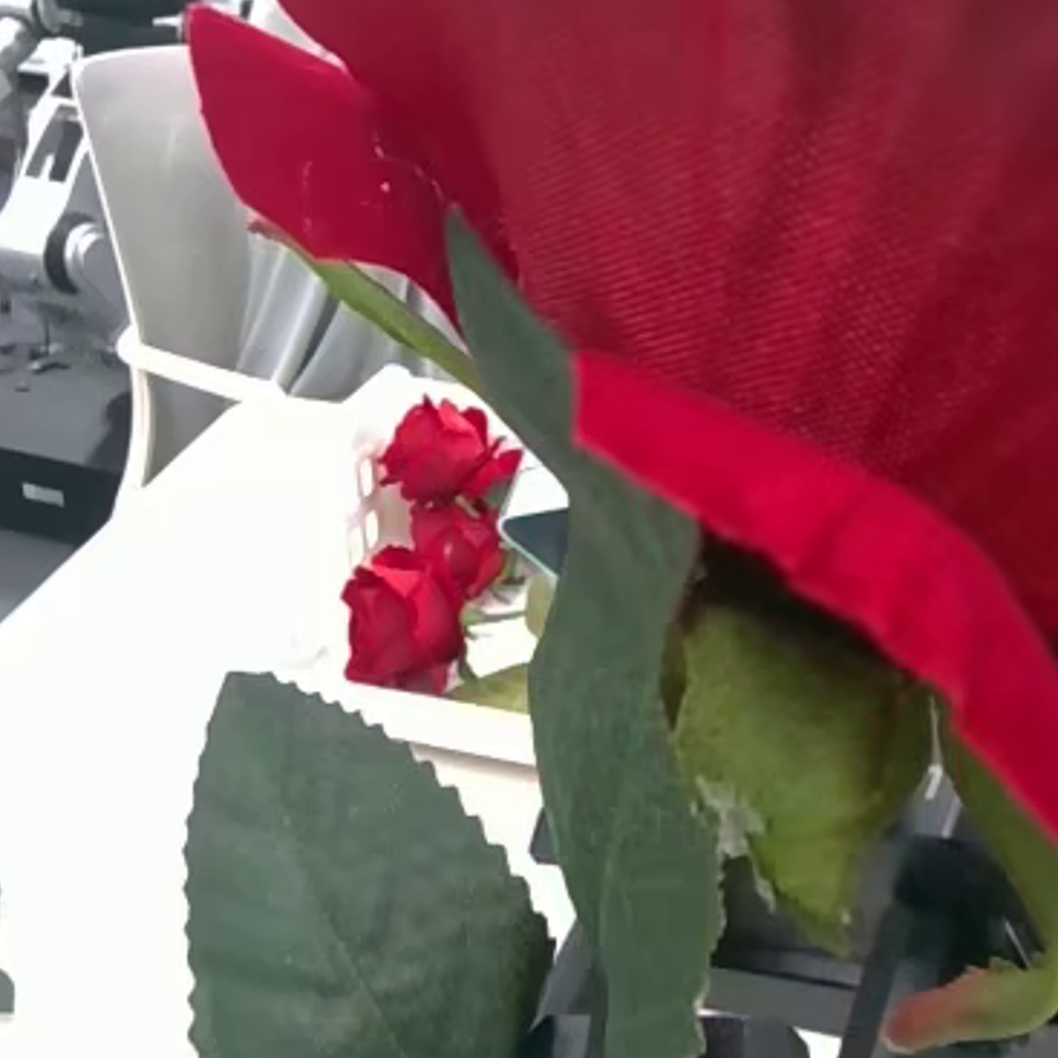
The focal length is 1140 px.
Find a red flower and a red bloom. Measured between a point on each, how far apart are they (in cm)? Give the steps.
Red flower: pixel (402, 615), depth ≈ 62.7 cm
Red bloom: pixel (430, 448), depth ≈ 72.6 cm
Offset across the image ≈ 9.6 cm
Depth offset = 72.6 - 62.7 = 9.9 cm
Distance = √(offset across the image² + depth offset²) = √(9.6² + 9.9²) = 13.8 cm
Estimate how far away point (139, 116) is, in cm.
133.1
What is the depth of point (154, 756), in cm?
60.2
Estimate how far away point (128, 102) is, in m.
1.319
